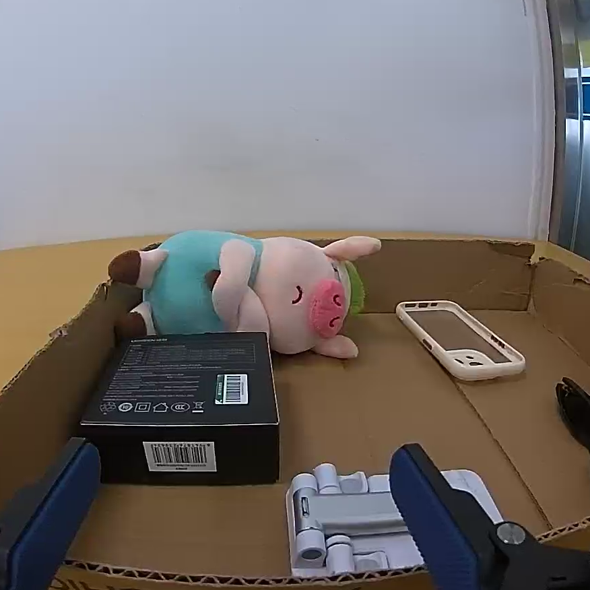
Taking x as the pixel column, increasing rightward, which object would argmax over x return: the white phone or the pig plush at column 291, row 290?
The white phone

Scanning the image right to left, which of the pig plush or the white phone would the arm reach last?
The pig plush

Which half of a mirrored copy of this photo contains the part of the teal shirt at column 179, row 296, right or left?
Right

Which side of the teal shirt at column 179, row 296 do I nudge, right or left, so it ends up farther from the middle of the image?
Right

